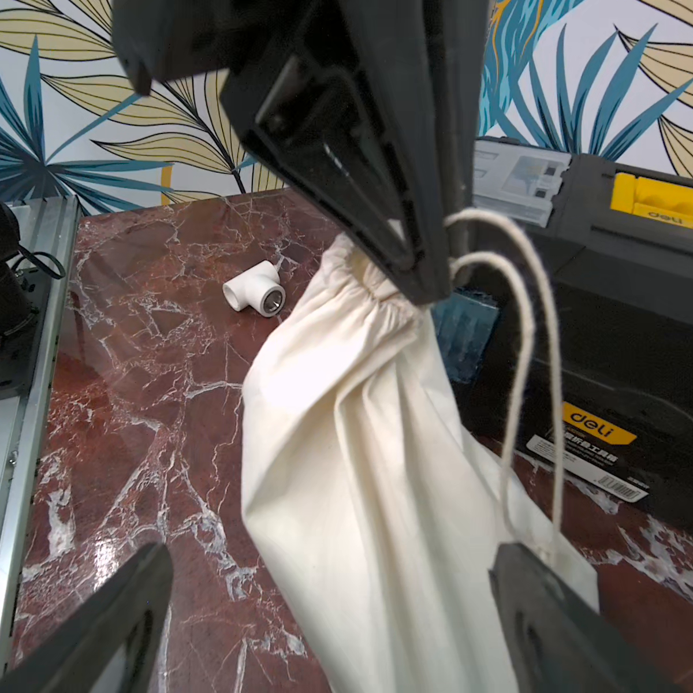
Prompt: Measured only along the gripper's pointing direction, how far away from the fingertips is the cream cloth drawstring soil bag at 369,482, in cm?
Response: Around 3.1 cm.

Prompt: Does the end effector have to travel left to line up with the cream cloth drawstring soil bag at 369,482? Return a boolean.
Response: False

